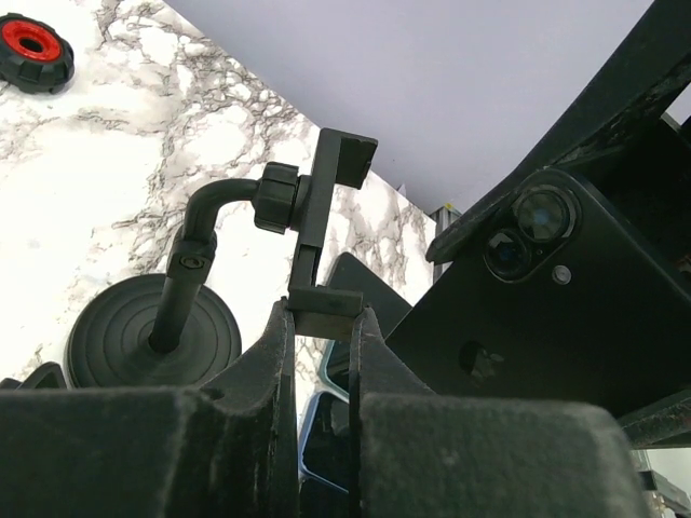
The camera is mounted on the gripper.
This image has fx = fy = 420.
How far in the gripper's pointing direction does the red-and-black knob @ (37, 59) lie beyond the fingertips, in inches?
around 9.5 in
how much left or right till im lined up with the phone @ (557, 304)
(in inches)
right by 2.8 in
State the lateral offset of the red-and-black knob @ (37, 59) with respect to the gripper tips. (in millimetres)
left by 230 mm
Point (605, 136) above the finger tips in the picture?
yes
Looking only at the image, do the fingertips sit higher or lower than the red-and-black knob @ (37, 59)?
lower
